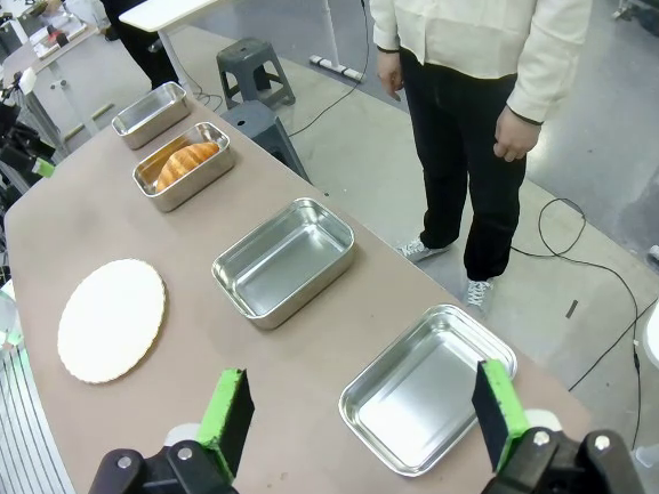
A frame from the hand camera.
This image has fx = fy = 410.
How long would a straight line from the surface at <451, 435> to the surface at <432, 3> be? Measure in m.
0.710 m
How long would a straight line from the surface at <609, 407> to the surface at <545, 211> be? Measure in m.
0.870 m
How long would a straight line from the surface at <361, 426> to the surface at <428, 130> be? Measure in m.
0.825 m
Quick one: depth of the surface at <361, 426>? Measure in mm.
446 mm
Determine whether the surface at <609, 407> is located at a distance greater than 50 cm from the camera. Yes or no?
yes
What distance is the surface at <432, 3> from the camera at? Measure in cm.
66.0 cm
